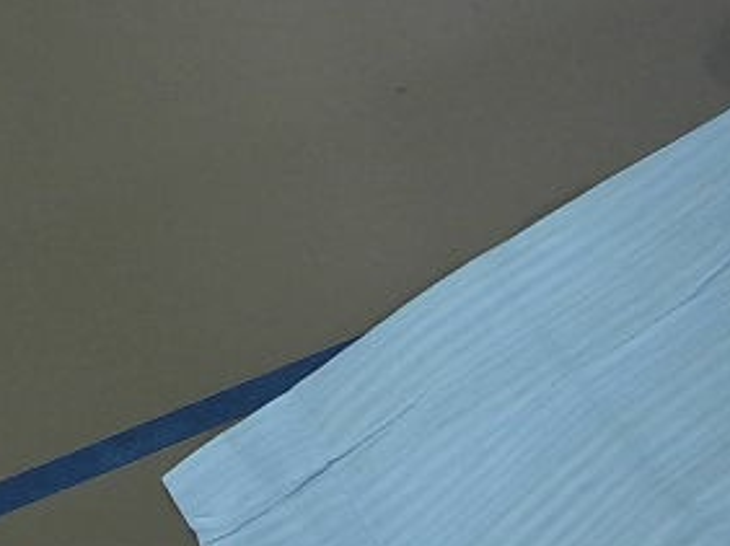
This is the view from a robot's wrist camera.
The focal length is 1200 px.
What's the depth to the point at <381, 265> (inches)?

About 16.0 in from the camera.

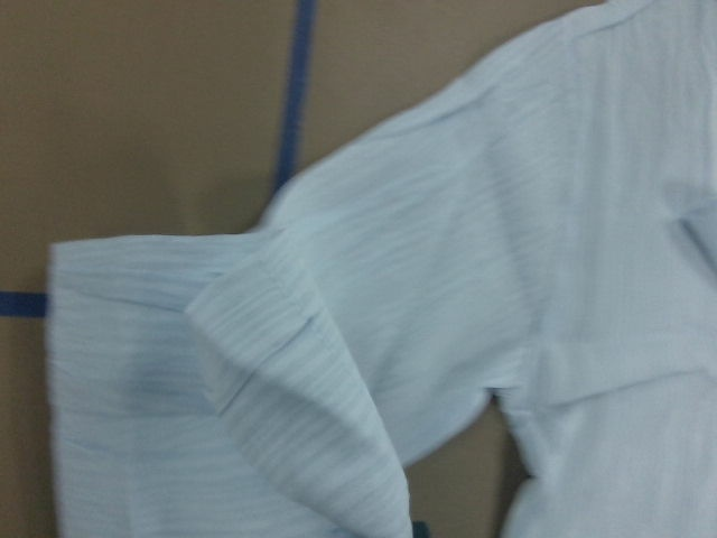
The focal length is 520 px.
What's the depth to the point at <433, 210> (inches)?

About 10.5 in from the camera.

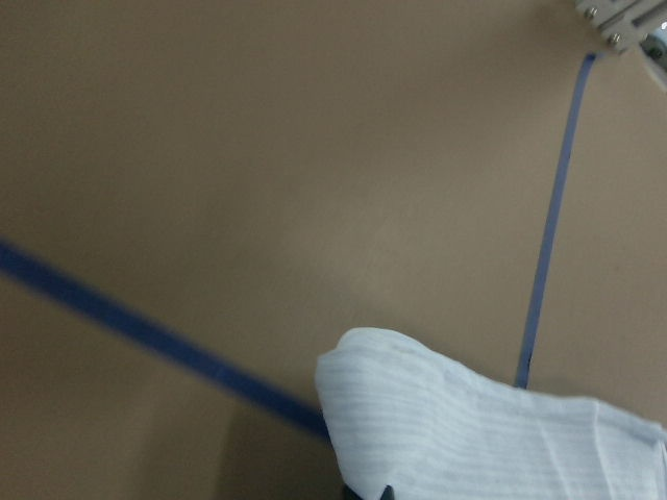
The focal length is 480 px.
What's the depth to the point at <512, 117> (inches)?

About 14.1 in from the camera.

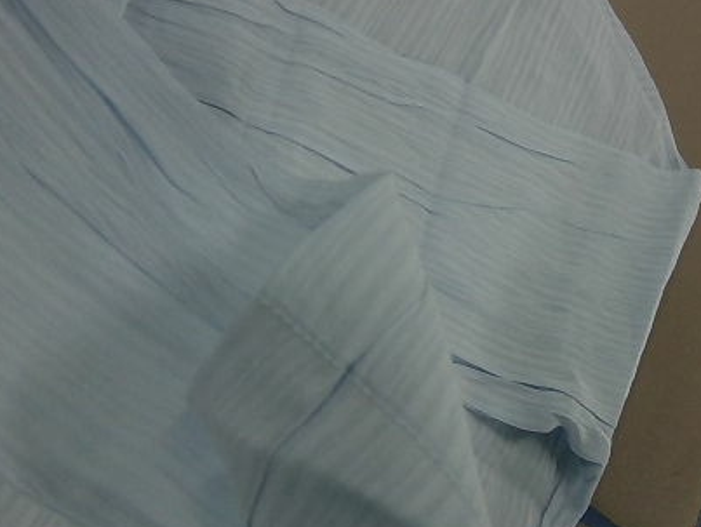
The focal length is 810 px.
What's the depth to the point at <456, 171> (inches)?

About 15.0 in from the camera.

